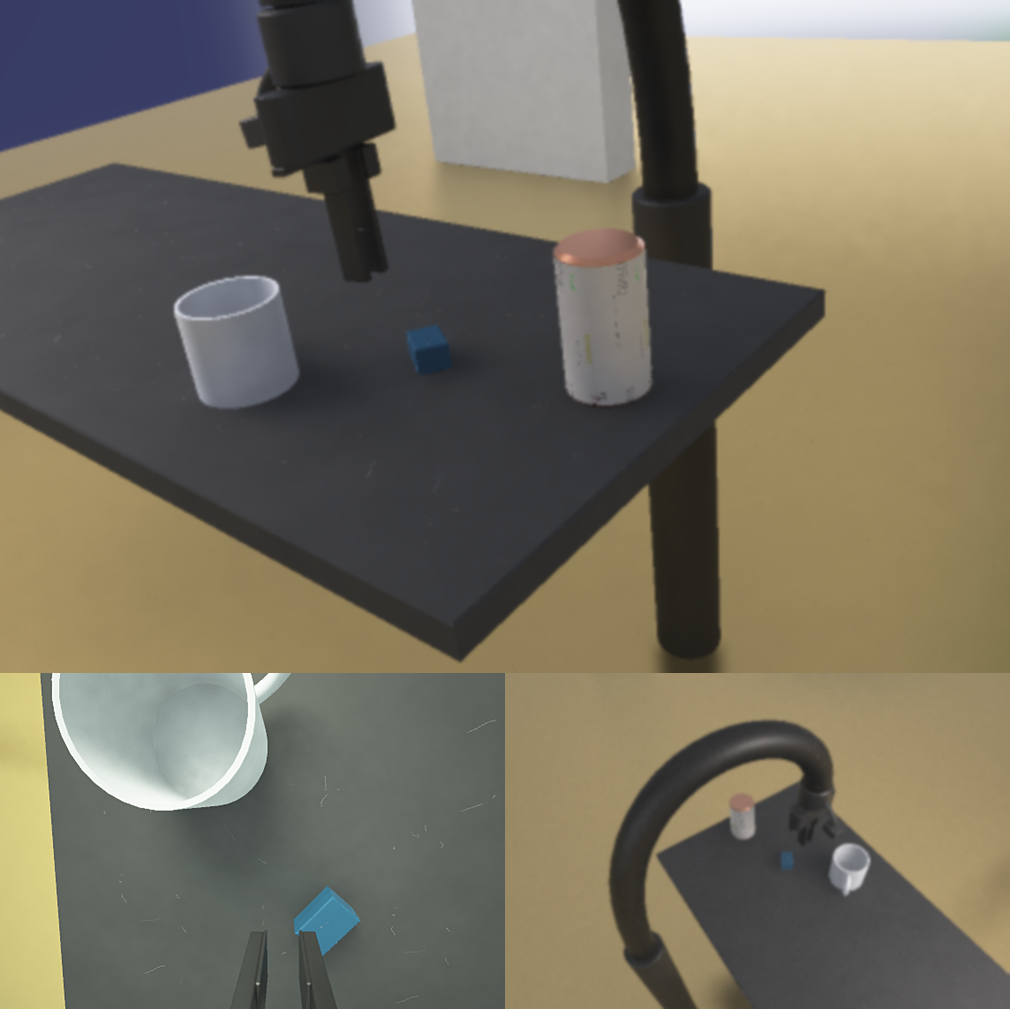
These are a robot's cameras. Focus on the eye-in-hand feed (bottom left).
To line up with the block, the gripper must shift right.
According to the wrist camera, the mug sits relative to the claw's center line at 13.2 centimeters up.
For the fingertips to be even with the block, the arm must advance 6.8 centimeters.
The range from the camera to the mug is 17.7 centimeters.
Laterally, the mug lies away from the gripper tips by 8.2 centimeters left.
